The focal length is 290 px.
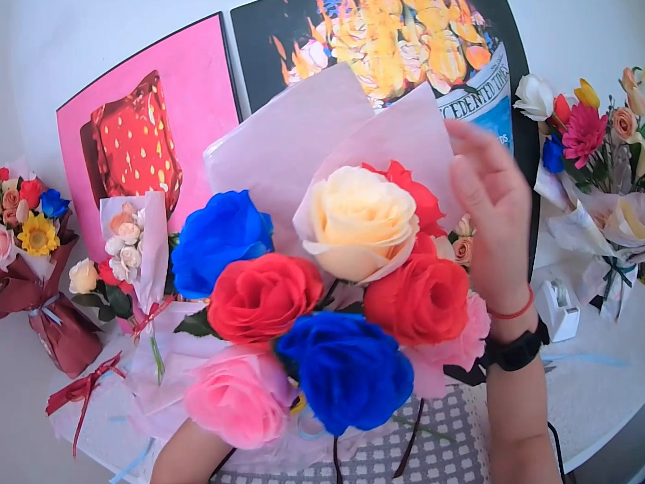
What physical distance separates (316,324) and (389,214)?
0.060 meters

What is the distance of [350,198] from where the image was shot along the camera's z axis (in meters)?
0.135

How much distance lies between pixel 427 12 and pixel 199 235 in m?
0.428

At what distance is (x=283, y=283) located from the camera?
13.4cm

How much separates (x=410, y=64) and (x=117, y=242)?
0.517m

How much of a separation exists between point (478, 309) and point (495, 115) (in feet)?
1.146

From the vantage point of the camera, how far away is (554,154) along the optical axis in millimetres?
307

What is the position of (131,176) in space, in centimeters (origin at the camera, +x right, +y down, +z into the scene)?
(-33.4, -11.5, 41.0)

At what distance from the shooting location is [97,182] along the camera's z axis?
41.3 centimetres

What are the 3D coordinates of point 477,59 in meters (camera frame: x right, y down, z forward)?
(0.241, -0.263, 0.313)

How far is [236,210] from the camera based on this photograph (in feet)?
0.467

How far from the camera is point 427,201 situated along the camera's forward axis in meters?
0.166

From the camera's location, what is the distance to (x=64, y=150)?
0.388 metres

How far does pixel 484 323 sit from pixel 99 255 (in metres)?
0.627

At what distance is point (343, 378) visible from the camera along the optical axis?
0.355ft

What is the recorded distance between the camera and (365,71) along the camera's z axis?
0.340 metres

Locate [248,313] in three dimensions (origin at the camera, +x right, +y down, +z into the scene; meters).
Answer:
(-0.035, 0.035, 0.129)
